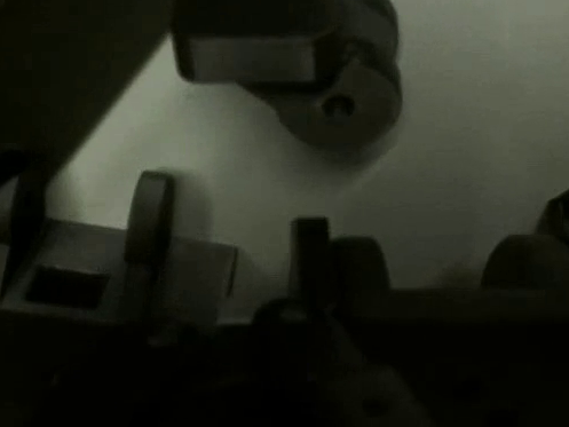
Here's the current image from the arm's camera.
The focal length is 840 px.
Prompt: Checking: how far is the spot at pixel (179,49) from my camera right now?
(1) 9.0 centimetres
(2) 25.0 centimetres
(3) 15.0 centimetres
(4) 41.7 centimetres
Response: (3)

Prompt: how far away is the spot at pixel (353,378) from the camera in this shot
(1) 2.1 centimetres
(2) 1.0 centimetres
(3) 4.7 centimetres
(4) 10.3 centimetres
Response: (4)

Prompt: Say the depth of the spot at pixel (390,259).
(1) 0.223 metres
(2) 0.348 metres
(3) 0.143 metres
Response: (1)

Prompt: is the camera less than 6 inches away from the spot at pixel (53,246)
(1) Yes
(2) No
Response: (2)

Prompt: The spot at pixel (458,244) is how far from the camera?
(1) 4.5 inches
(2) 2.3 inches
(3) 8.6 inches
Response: (3)

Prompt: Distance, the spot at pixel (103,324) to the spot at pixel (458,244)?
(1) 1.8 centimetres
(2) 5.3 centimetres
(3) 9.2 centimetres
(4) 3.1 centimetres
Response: (3)

